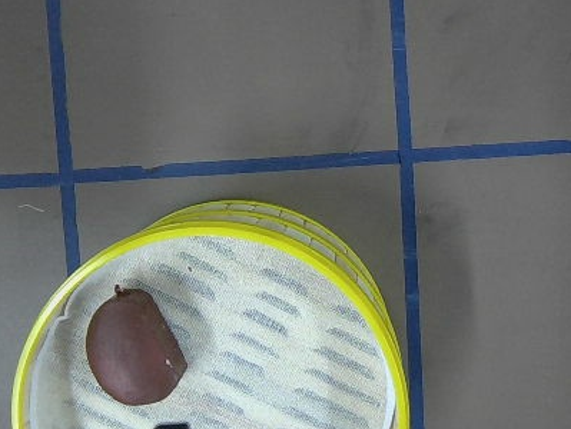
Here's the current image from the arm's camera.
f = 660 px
The spot at (17, 159) appears at a camera distance of 49.0 cm.
The spot at (543, 159) appears at a camera distance of 46.5 cm.
The spot at (103, 70) appears at a camera distance of 47.9 cm.
The spot at (196, 222) appears at a camera distance of 37.6 cm.
